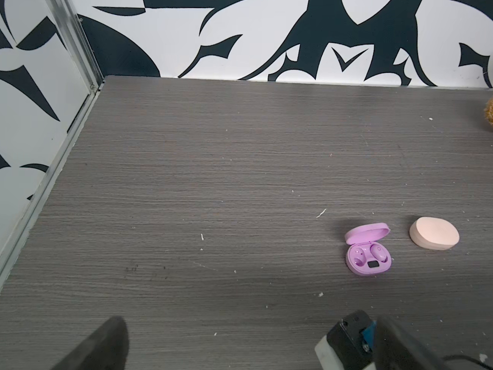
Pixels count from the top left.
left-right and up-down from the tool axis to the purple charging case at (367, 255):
Right 6.7 in and down 5.8 in
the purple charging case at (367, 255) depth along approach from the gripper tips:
8.3 in
